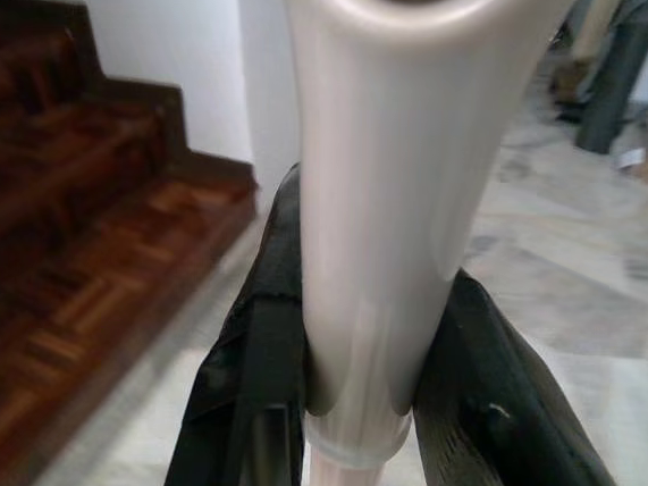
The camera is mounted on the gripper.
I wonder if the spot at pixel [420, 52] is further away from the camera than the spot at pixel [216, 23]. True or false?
False
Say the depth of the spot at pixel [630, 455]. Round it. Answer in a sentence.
It's about 84 cm away.
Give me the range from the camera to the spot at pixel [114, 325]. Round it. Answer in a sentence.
I'd say 83 cm.
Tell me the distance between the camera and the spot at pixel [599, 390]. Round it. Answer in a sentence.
Its depth is about 94 cm.
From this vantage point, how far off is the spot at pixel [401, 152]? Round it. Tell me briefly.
Roughly 6 cm from the viewpoint.
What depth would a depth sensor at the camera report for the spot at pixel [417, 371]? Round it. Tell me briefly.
7 cm or so.
